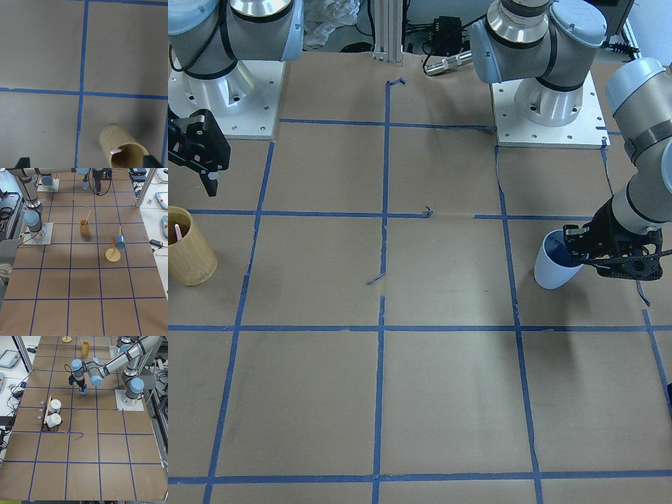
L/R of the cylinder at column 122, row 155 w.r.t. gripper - Right
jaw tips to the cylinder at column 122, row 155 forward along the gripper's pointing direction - 30.3 centimetres
